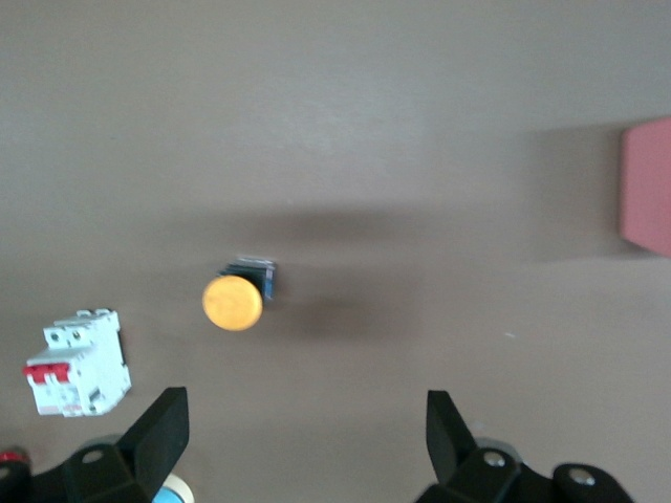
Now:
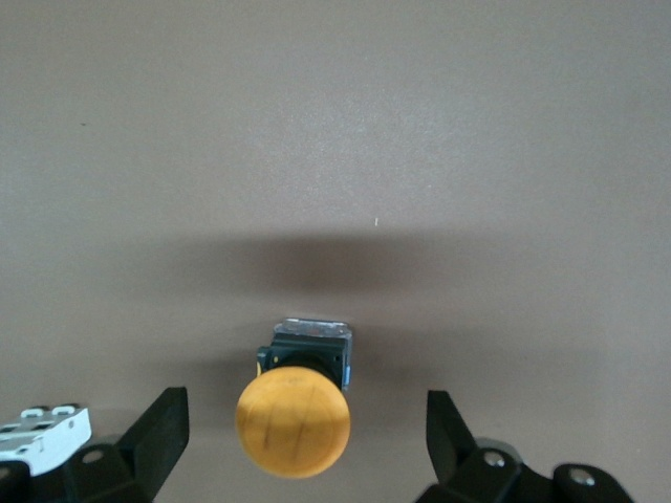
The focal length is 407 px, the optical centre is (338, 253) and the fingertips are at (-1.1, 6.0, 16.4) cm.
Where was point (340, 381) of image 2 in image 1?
[261, 289]
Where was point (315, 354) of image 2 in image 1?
[248, 274]
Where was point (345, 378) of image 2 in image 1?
[268, 290]
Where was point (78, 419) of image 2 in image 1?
[112, 317]
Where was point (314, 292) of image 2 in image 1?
[253, 243]
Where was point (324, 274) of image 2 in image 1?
[259, 231]
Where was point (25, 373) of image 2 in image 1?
[78, 289]
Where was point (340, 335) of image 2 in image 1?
[265, 266]
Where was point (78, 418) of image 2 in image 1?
[112, 317]
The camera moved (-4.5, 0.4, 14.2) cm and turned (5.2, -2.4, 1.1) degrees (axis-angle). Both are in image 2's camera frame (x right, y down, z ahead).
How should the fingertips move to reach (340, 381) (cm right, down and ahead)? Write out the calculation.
Match in image 1: (261, 289)
Lens distortion: small
With the camera's turn undone = (261, 289) rotated by (-5.2, 2.4, -1.1) degrees = (279, 328)
Disparity in x = 279 − 340 = -61 px
Pixels from centre = 279 − 338 = -59 px
Depth = (focal length × move right − pixels from centre × move ahead) / disparity = (407 × (-4.5) − (-59) × 14.2) / (-61) = (-1831.5 − (-837.8)) / (-61) = -993.7 / (-61) = 16.3 cm
Right of the camera = (x − centre x) × depth / focal length = (340 − 338) × 16.3 / 407 = 0.1 cm
Down from the camera = (y − centre y) × depth / focal length = (381 − 253) × 16.3 / 407 = 5.1 cm
From the fingertips = (right, down, depth) − fingertips = (0.1, 5.1, 16.3) − (-1.1, 6.0, 16.4) = (1.2, -0.9, -0.1) cm
Would the fingertips close on that exact spot? yes
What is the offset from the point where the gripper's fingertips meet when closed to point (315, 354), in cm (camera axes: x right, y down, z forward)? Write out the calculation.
Match in image 1: (248, 274)
Lens distortion: small
With the camera's turn undone = (248, 274) rotated by (-5.2, 2.4, -1.1) degrees = (266, 313)
Disparity in x = 266 − 315 = -49 px
Pixels from centre = 266 − 338 = -72 px
Depth = (focal length × move right − pixels from centre × move ahead) / disparity = (407 × (-4.5) − (-72) × 14.2) / (-49) = (-1831.5 − (-1022.4)) / (-49) = -809.1 / (-49) = 16.5 cm
Right of the camera = (x − centre x) × depth / focal length = (315 − 338) × 16.5 / 407 = -0.9 cm
Down from the camera = (y − centre y) × depth / focal length = (354 − 253) × 16.5 / 407 = 4.1 cm
From the fingertips = (right, down, depth) − fingertips = (-0.9, 4.1, 16.5) − (-1.1, 6.0, 16.4) = (0.2, -1.9, 0.1) cm
Would the fingertips close on that exact spot? no
